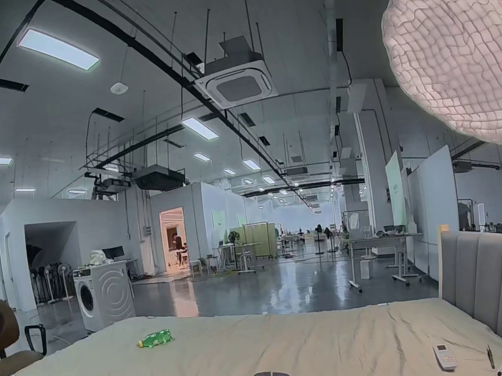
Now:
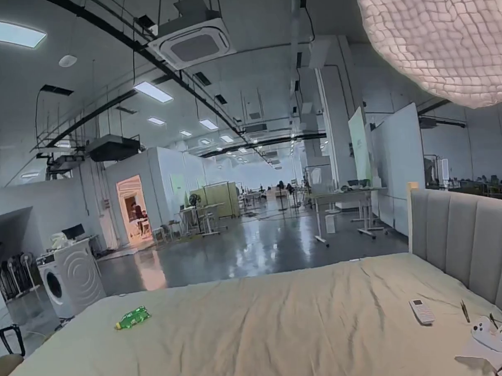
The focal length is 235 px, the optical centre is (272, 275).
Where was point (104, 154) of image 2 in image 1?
[150, 183]
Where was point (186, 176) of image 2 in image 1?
[228, 214]
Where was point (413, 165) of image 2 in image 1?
[447, 209]
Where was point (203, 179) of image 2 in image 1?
[244, 218]
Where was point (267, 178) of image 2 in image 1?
[307, 222]
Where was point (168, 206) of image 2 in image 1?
[207, 240]
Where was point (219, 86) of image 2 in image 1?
[262, 128]
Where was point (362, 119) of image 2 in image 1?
[398, 163]
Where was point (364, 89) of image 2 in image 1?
[401, 133]
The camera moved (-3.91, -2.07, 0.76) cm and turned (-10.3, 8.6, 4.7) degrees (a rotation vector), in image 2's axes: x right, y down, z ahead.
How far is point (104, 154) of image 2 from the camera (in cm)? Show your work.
Match in image 1: (150, 183)
Lens distortion: too large to triangulate
Depth: about 529.7 cm
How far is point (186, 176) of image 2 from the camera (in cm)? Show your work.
Match in image 1: (228, 214)
Lens distortion: too large to triangulate
Depth: about 700.1 cm
